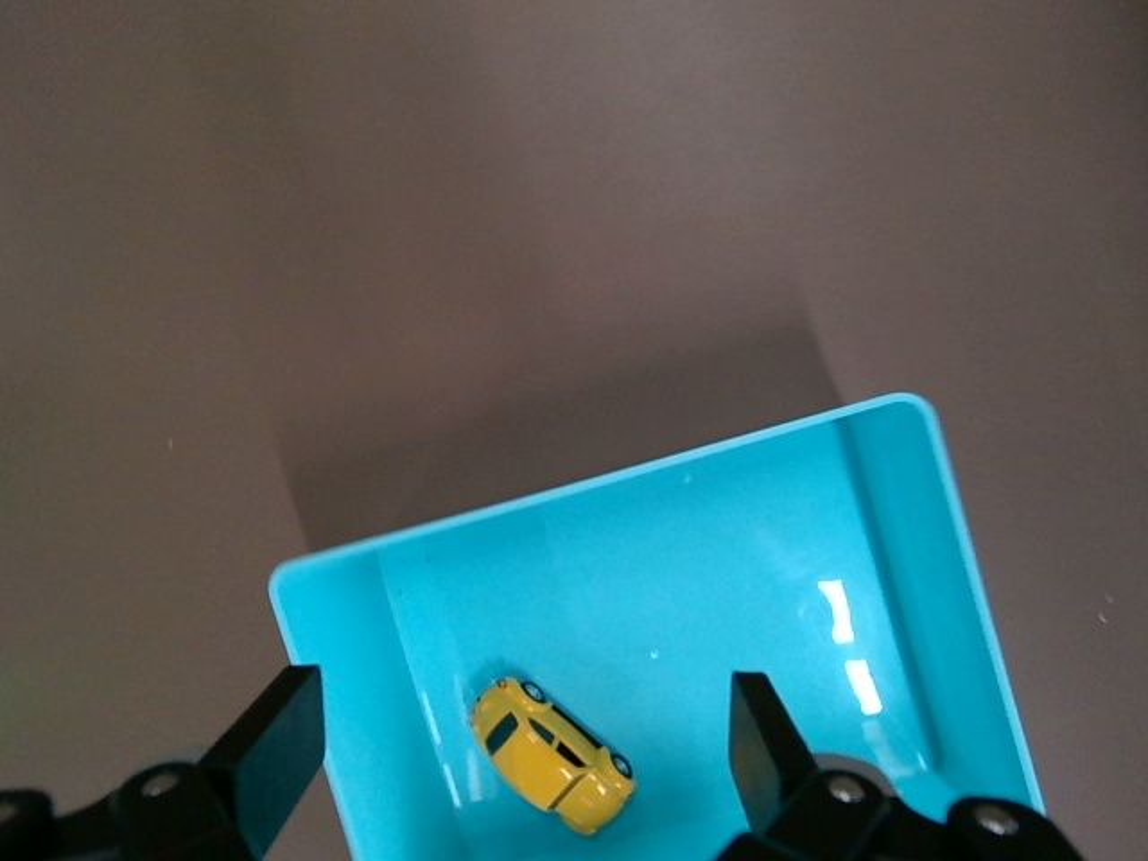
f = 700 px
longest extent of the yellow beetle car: 10.5 centimetres
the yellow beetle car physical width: 5.0 centimetres
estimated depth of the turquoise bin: 41.9 centimetres
